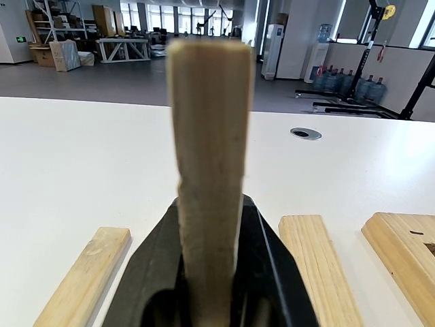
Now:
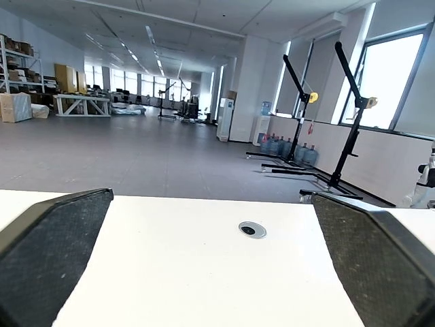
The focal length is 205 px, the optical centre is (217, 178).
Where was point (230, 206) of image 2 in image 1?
[282, 116]
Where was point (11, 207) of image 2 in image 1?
[83, 112]
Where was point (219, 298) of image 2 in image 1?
[273, 176]
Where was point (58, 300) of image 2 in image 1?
on the gripper
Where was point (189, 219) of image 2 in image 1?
hidden
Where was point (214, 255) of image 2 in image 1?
[266, 149]
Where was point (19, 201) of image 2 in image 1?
[88, 108]
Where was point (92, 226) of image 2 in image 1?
on the gripper
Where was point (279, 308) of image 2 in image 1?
[334, 187]
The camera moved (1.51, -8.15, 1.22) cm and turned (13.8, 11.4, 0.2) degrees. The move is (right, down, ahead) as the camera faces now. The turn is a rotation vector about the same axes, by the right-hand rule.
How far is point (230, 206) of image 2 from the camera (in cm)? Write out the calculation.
In image 1: (282, 116)
Lens distortion: small
With the camera's turn undone = (282, 116) rotated by (-13.8, -11.4, -0.2) degrees = (237, 169)
Shift in y = 169 - 206 = -37 px
Pixels from centre = 169 - 178 = -9 px
Depth = (focal length × move down - pixels from centre × move ahead) / shift = (205 × (-8.15) - (-9) × 1.22) / (-37) = (-1670.75 - (-10.98)) / (-37) = -1659.77 / (-37) = 44.9 cm
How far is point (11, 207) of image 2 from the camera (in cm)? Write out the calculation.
In image 1: (83, 112)
Lens distortion: small
With the camera's turn undone = (83, 112) rotated by (-13.8, -11.4, -0.2) degrees = (24, 158)
Shift in y = 158 - 207 = -49 px
Pixels from centre = 158 - 178 = -20 px
Depth = (focal length × move down - pixels from centre × move ahead) / shift = (205 × (-8.15) - (-20) × 1.22) / (-49) = (-1670.75 - (-24.4)) / (-49) = -1646.35 / (-49) = 33.6 cm
